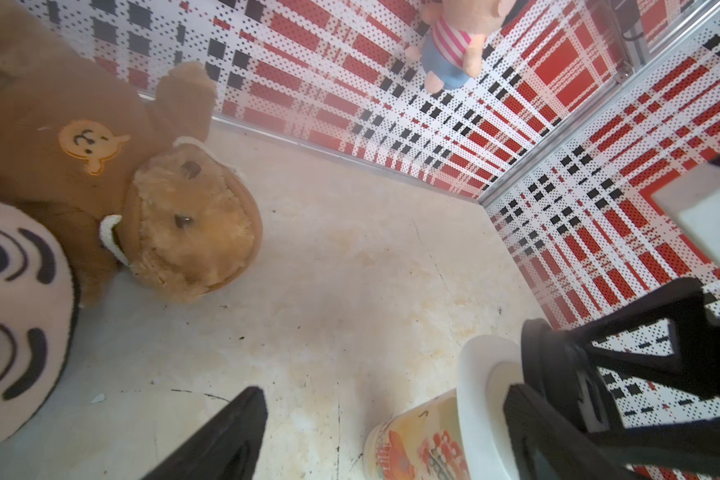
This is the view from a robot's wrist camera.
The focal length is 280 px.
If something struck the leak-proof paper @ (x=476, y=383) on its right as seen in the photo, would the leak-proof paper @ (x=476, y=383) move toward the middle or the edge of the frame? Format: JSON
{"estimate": "the middle"}
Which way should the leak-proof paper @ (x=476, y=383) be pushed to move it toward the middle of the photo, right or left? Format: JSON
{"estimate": "left"}
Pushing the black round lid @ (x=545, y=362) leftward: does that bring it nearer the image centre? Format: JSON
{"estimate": "yes"}
